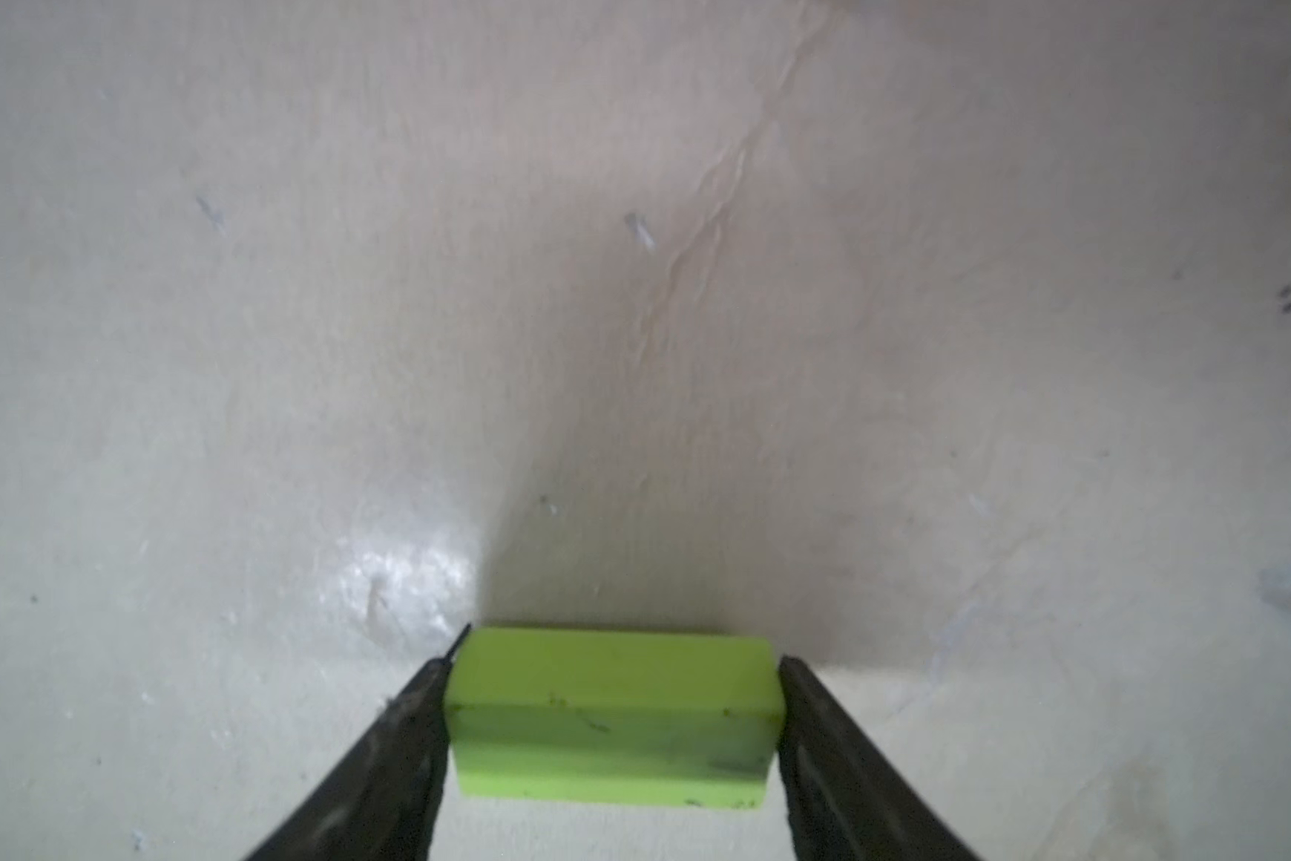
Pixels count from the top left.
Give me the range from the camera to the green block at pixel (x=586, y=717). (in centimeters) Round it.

9 centimeters.

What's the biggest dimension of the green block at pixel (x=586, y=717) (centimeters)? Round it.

6 centimeters.

